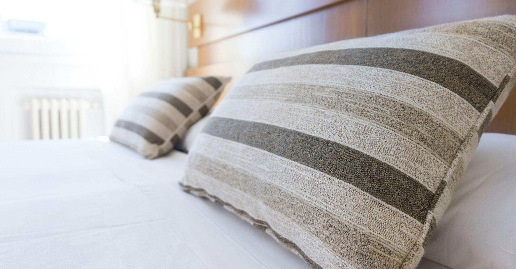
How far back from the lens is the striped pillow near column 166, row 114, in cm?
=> 140.7 centimeters
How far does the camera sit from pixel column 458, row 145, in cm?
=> 68.1 centimeters
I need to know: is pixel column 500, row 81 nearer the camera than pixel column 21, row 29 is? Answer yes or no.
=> yes
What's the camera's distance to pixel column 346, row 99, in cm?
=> 72.4 centimeters
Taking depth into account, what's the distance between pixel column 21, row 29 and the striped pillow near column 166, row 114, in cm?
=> 117.6 centimeters
